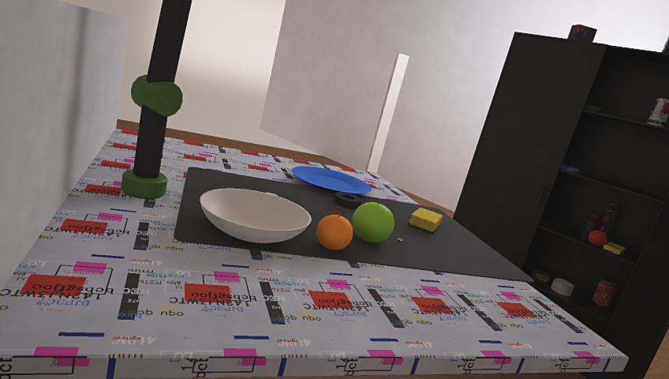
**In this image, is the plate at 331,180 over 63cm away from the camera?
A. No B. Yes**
B

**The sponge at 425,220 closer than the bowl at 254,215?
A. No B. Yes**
A

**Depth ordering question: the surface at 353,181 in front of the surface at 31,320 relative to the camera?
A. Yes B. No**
B

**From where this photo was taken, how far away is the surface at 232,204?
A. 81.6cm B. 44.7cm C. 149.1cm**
A

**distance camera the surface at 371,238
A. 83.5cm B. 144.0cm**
A

